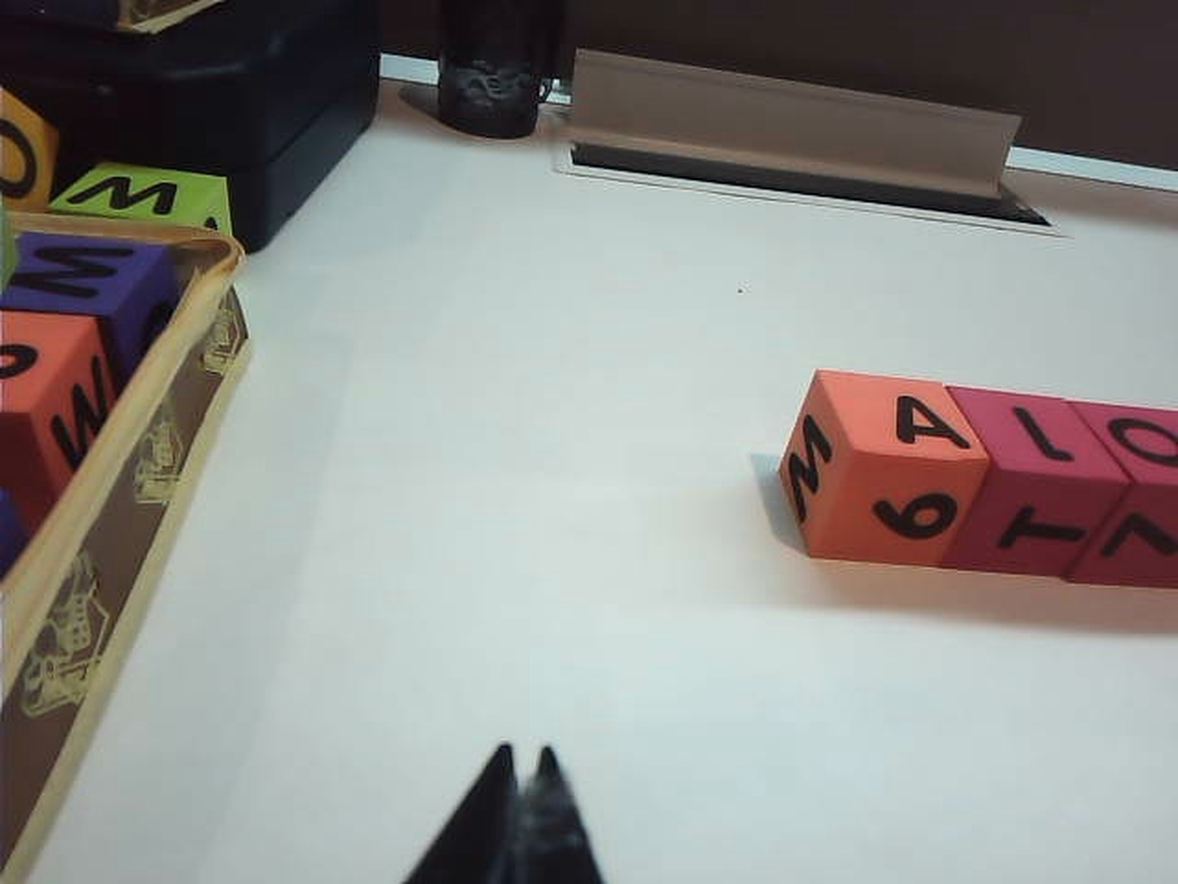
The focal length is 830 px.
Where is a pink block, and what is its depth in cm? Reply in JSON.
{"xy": [1053, 483], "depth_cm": 28.7}
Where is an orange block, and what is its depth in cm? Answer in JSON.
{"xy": [56, 372], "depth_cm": 24.3}
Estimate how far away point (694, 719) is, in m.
0.244
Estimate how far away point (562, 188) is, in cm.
55.0
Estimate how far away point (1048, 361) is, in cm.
46.1
